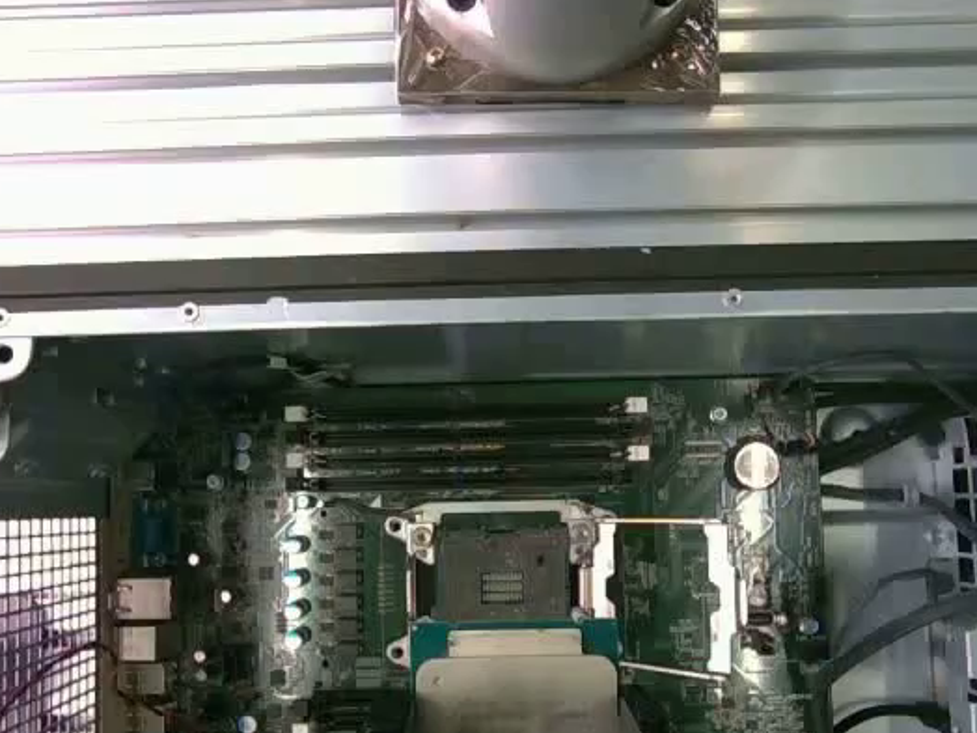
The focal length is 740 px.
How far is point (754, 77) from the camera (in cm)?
36.8
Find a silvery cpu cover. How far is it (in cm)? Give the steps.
Pixel: (472, 41)
Opposite edges: (398, 43), (716, 43)
Size in the image = 716 - 398 = 318 px
Actual size ≈ 15.6 cm
Distance from the camera = focal length · actual size / size in the image = 740 · 15.6 / 318 = 36.3 cm
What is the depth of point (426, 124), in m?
0.371
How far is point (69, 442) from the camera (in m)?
0.243
